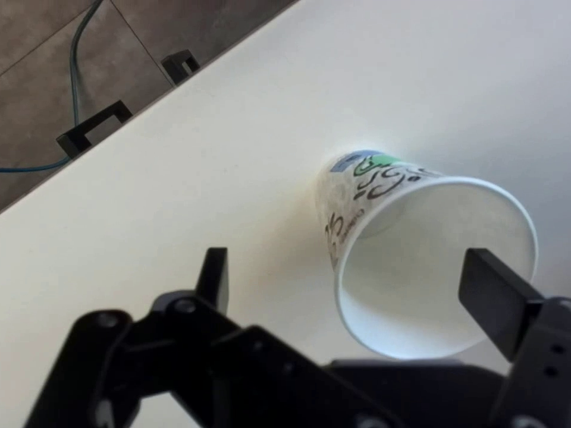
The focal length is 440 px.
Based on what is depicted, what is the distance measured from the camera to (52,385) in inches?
3.29

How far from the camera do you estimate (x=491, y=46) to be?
10.73 inches

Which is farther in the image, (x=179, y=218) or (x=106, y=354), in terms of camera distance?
(x=179, y=218)

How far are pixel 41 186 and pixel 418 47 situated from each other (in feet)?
0.805

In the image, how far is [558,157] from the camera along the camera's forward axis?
12.10 inches

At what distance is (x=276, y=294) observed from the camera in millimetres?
315

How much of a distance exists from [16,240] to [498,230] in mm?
280

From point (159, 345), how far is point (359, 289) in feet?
0.524

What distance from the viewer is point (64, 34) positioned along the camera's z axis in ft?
3.224

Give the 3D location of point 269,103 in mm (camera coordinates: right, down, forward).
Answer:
(-10, -67, 265)

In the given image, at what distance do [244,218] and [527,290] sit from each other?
0.188 m

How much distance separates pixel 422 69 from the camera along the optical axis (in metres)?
0.271

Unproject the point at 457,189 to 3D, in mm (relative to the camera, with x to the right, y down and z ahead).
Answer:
(86, -12, 226)

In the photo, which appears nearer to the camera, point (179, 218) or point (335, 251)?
point (335, 251)

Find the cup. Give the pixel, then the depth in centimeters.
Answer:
(347,204), 21.0 centimeters

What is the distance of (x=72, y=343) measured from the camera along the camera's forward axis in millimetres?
96

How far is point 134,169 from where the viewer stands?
0.877 ft

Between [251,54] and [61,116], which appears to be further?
[61,116]
